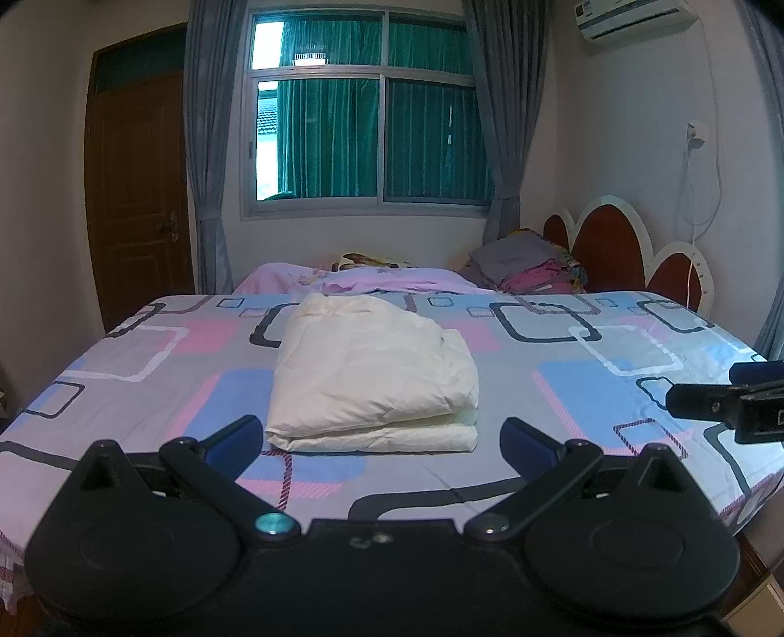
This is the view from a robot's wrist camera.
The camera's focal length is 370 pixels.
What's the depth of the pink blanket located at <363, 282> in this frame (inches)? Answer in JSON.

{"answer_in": 46.1}

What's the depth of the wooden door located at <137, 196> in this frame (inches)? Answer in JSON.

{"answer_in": 73.9}

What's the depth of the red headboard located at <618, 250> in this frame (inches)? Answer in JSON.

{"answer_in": 62.6}

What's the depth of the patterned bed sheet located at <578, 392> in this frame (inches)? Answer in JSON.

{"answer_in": 22.2}

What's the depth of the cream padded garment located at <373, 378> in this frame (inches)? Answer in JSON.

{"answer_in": 17.3}

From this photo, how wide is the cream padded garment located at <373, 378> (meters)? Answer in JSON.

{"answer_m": 0.286}

